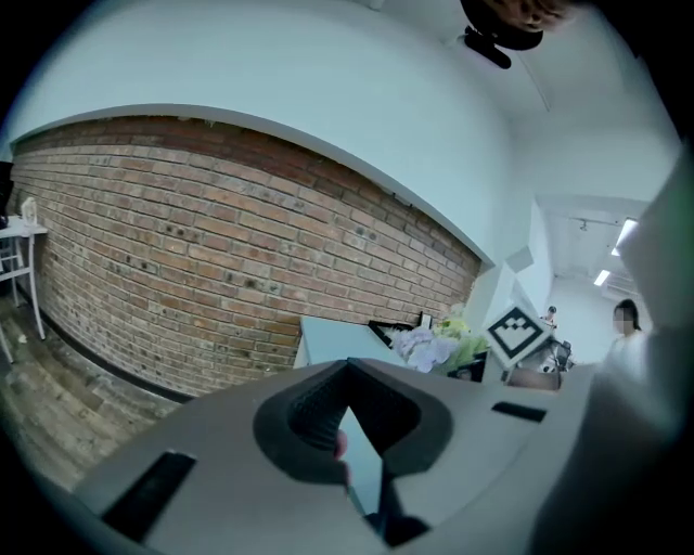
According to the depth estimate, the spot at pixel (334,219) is 69cm from the camera.
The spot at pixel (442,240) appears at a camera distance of 94cm.
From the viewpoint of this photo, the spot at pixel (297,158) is 57cm away.
